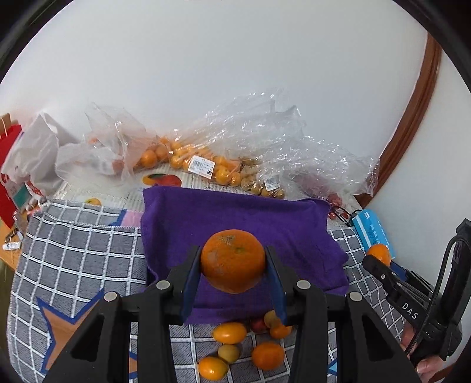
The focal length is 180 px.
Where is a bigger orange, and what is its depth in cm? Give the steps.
Pixel: (232, 255)
Endpoints: (200, 261), (265, 261)
Apparent size = 265 - 200 = 65 px
Actual size ≈ 3.8 cm
Distance from the camera = focal length · actual size / apparent size = 180 · 3.8 / 65 = 10.5 cm
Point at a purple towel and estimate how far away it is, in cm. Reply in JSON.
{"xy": [180, 218], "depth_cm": 29.4}
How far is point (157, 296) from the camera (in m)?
0.065
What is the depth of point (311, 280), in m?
0.283
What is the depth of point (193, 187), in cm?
37.1
